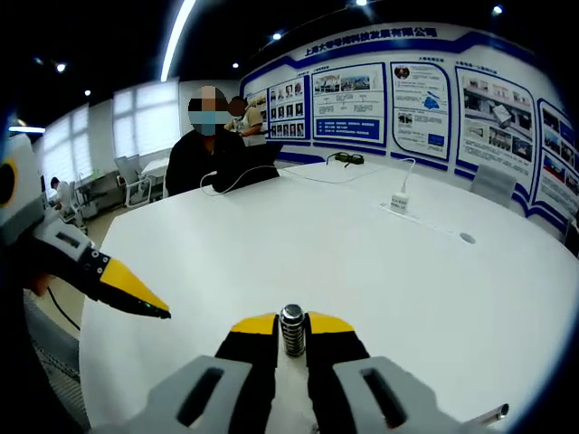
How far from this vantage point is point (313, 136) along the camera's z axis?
2.699 m

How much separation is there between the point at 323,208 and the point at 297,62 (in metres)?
3.211

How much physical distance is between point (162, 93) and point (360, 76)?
13.206 feet

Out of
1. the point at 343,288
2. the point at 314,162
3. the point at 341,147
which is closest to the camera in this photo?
the point at 343,288

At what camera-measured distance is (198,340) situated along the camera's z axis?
5.18 inches

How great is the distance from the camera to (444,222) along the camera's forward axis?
0.321m

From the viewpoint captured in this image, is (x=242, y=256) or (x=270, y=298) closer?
(x=270, y=298)

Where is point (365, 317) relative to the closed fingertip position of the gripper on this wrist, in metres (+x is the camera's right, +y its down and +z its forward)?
(0.065, 0.027, 0.029)

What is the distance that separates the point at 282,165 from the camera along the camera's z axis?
11.693ft

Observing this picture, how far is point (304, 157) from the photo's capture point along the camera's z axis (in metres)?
3.044

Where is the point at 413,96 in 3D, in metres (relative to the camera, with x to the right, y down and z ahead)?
(1.270, -1.337, 1.357)

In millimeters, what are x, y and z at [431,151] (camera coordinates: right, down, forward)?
(1429, -747, 1483)

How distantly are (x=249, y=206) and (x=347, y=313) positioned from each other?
0.314m

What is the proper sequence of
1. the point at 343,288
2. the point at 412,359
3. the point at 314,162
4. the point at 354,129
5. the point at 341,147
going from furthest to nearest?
the point at 314,162, the point at 341,147, the point at 354,129, the point at 343,288, the point at 412,359

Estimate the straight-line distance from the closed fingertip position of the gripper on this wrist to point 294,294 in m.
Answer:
0.064

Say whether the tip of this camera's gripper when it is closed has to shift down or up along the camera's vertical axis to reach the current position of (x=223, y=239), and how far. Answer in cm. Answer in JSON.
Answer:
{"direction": "up", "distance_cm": 3.7}

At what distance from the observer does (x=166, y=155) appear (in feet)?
11.112

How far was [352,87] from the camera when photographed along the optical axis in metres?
1.861

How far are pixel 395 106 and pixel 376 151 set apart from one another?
0.624 meters

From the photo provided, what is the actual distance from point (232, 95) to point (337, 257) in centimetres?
503.5

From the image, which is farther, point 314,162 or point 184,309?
point 314,162

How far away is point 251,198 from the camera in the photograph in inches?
17.97

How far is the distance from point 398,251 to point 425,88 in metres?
2.100

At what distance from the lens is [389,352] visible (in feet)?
0.386

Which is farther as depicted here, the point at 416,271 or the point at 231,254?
the point at 231,254

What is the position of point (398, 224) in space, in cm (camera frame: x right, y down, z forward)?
(19.8, 0.2, 31.9)

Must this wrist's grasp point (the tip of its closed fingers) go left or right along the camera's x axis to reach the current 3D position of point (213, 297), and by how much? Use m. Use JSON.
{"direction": "left", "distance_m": 0.089}
